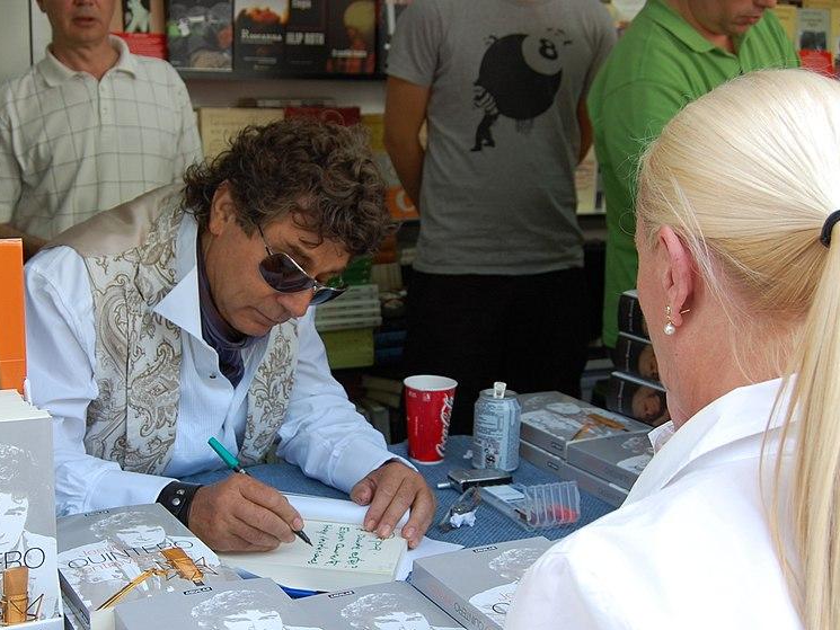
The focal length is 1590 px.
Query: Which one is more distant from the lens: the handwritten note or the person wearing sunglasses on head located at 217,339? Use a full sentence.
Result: Depth comparison of the handwritten note and the person wearing sunglasses on head located at 217,339: the farther is the person wearing sunglasses on head.
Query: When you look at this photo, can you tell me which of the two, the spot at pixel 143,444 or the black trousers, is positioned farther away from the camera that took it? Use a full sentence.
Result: Between the spot at pixel 143,444 and the black trousers, the one lying at greater depth is the black trousers.
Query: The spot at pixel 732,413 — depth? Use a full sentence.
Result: The spot at pixel 732,413 sits 1.31 meters from the camera.
